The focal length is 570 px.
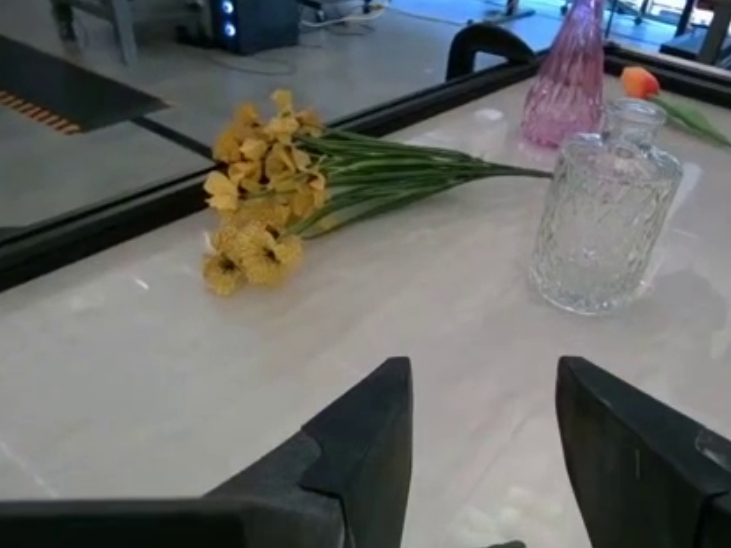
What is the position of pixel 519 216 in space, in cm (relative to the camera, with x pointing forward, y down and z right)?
(38.7, -4.0, 10.7)

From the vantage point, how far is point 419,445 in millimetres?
232

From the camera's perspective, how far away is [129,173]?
2.029m

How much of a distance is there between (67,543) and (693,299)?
1.151 ft

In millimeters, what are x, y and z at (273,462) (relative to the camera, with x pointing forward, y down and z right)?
(67, 22, -11)

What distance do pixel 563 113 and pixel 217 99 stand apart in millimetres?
2398

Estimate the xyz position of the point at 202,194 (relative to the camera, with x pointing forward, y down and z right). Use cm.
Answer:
(37.4, -5.0, -10.1)

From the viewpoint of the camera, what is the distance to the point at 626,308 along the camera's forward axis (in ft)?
1.009

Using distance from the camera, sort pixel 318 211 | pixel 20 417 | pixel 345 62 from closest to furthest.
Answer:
pixel 20 417
pixel 318 211
pixel 345 62

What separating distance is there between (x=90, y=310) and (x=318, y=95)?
2623 millimetres

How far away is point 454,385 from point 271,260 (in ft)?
0.376

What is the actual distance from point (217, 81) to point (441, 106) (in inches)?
99.58

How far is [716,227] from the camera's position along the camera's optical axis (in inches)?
15.17

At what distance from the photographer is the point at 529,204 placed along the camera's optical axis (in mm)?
401

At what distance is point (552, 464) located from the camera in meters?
0.224

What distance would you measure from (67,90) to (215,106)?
62.9 centimetres

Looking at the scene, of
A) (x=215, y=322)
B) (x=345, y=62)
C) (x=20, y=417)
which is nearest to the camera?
(x=20, y=417)

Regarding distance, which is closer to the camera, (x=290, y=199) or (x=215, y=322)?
(x=215, y=322)

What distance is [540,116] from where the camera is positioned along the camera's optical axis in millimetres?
480

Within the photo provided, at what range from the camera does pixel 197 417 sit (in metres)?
0.243

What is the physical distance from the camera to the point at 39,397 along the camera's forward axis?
0.249 m

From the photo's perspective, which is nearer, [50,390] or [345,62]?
[50,390]

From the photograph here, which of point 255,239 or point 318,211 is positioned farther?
point 318,211
